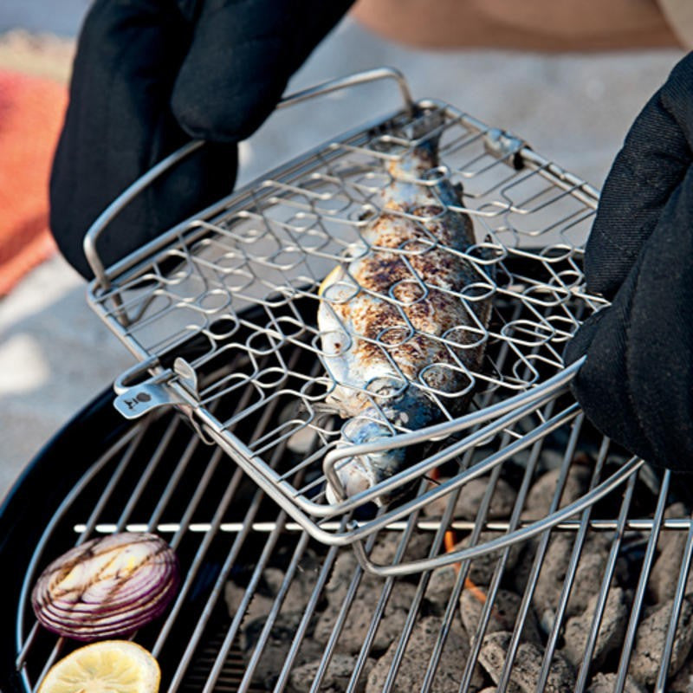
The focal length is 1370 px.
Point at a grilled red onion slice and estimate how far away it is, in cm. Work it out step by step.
Location: (106, 586)
Endpoints: (35, 612), (177, 560)
Span in pixels = sqrt((177 - 35)^2 + (612 - 560)^2) = 151 px
Real span: about 7.6 cm
Depth = focal length * real span / span in pixels = 1370 * 7.6 / 151 = 69.0 cm
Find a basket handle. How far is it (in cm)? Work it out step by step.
Location: (197, 143)
Endpoints: (83, 242), (392, 68)
Span in pixels = sqrt((392 - 83)^2 + (242 - 68)^2) = 355 px
Real span: about 20.4 cm
Depth = focal length * real span / span in pixels = 1370 * 20.4 / 355 = 78.7 cm
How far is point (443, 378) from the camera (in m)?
0.672
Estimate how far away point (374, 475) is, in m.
0.617
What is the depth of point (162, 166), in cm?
79.3
